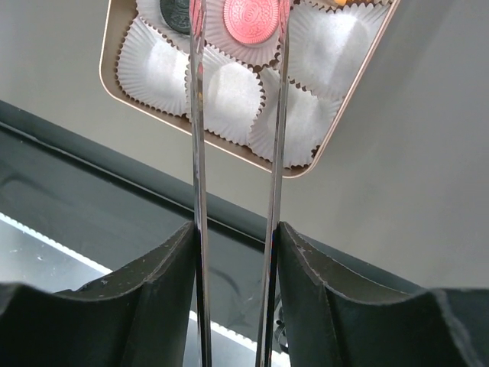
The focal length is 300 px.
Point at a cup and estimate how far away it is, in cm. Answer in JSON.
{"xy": [263, 56], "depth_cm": 22.6}
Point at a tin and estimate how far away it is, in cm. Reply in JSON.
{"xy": [104, 73], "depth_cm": 23.6}
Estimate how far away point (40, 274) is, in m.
0.424
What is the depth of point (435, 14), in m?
0.209
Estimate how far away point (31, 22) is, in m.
0.304
